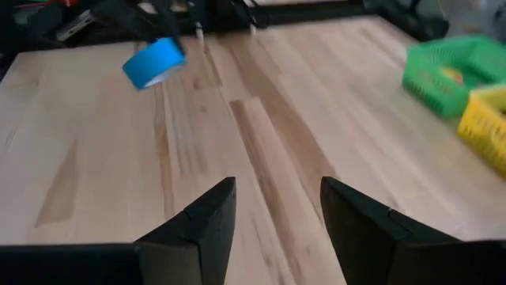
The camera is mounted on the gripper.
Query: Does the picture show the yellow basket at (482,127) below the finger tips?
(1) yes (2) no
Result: (2) no
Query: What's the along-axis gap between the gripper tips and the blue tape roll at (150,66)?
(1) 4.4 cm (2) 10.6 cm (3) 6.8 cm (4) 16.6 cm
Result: (4) 16.6 cm
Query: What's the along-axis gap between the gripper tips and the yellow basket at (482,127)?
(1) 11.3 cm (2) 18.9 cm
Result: (2) 18.9 cm
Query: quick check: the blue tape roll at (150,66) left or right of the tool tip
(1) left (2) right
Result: (1) left
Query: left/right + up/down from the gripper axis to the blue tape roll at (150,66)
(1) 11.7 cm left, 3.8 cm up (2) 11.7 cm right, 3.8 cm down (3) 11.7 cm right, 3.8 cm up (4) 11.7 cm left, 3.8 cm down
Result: (1) 11.7 cm left, 3.8 cm up
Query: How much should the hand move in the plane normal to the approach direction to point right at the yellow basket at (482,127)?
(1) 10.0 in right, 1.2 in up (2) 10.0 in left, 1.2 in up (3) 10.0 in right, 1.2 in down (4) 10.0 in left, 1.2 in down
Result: (3) 10.0 in right, 1.2 in down
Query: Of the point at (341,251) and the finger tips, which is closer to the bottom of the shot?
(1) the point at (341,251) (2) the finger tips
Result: (1) the point at (341,251)
